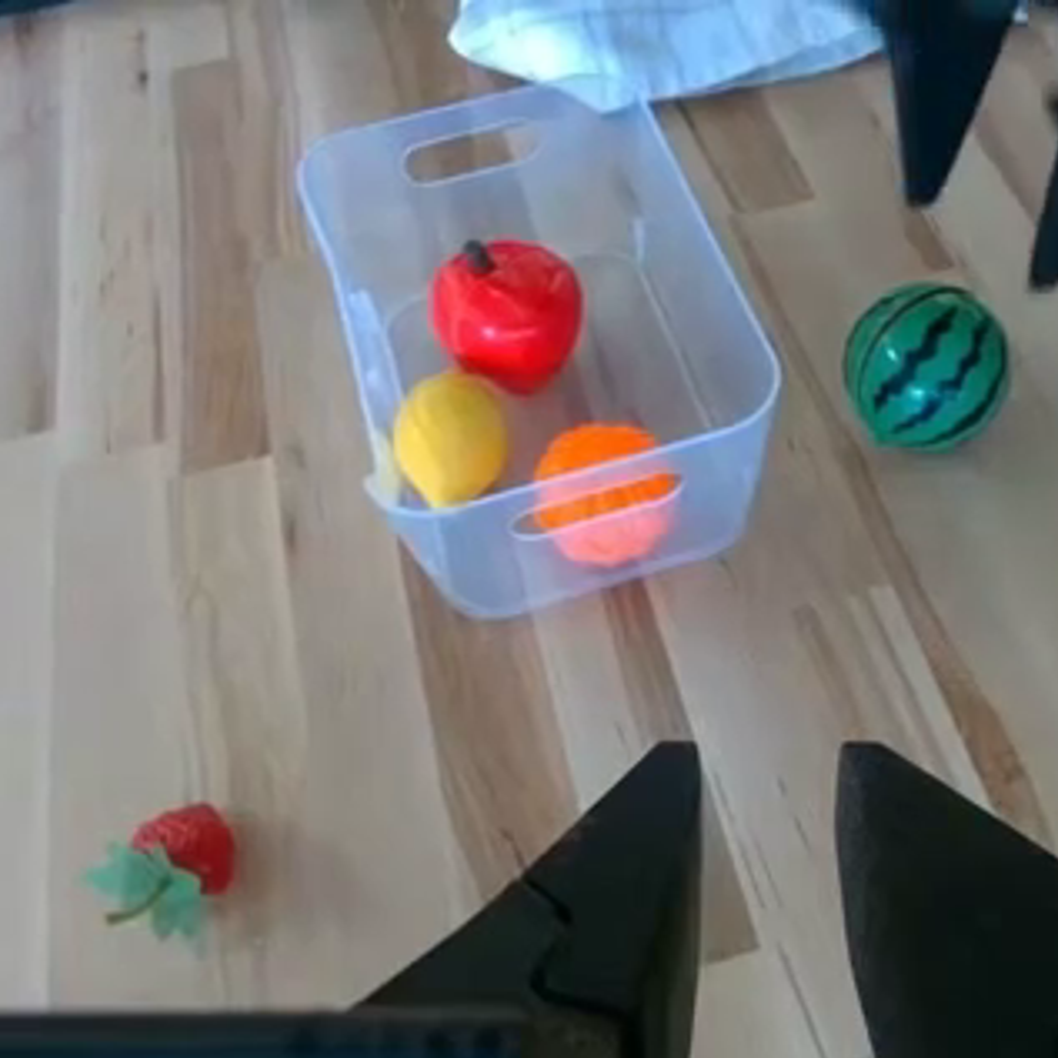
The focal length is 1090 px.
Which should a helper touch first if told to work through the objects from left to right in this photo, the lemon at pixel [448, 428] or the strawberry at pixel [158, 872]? the strawberry
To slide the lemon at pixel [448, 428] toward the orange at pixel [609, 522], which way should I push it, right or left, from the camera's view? right
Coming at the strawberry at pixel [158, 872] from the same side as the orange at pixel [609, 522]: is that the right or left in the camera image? right
